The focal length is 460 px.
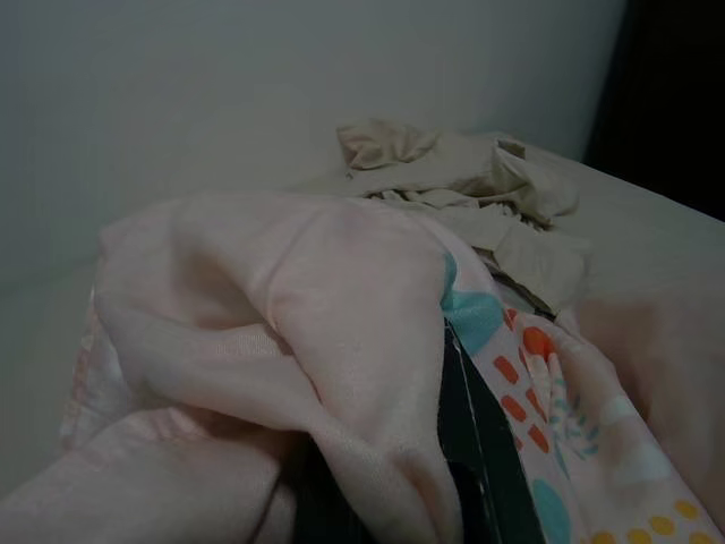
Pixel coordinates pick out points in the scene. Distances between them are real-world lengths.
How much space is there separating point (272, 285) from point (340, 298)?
0.040ft

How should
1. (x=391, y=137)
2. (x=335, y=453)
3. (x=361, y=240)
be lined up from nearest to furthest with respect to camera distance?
(x=335, y=453), (x=361, y=240), (x=391, y=137)

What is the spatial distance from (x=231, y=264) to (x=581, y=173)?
1.074m

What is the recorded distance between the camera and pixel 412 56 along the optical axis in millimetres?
979

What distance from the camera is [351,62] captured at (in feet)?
2.987

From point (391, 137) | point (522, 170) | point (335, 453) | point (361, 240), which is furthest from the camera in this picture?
point (391, 137)

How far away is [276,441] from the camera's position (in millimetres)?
70

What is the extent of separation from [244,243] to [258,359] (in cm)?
2.8

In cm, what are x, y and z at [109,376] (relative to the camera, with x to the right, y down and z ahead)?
(-6.3, 2.6, 11.1)

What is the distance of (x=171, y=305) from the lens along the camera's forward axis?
0.099m

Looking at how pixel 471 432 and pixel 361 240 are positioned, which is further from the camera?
pixel 361 240

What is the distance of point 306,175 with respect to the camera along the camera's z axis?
0.989 meters

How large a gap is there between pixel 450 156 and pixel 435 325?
960 mm

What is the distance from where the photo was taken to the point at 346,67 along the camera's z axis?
91.0 cm

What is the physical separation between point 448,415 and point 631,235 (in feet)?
3.020

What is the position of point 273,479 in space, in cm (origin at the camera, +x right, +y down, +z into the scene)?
(-1.4, 3.0, 6.7)

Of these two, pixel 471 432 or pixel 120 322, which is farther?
pixel 120 322

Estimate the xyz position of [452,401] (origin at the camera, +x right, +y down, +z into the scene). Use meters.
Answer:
(0.012, 0.019, 0.067)

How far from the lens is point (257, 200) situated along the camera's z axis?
0.110 m

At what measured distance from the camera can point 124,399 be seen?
0.347 feet

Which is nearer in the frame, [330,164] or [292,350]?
[292,350]

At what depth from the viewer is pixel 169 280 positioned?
0.103 meters

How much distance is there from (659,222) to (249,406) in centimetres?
101.1
